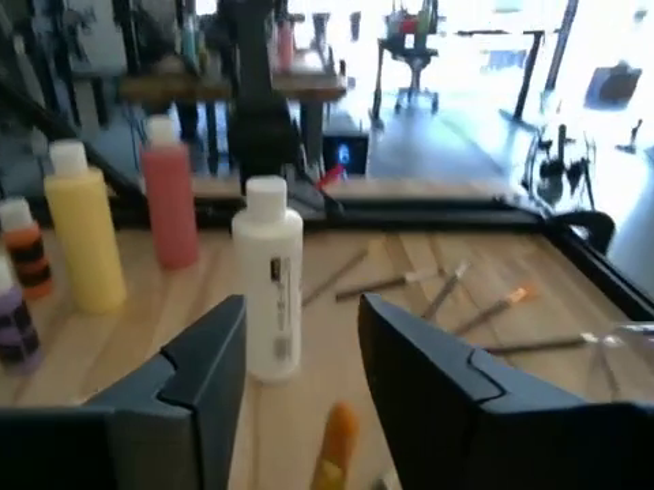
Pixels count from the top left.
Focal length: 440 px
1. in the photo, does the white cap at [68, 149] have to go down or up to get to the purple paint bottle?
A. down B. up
A.
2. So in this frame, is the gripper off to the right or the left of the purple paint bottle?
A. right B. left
A.
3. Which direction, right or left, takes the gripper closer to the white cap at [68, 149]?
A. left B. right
A.
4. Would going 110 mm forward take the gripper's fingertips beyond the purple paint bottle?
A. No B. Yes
A.
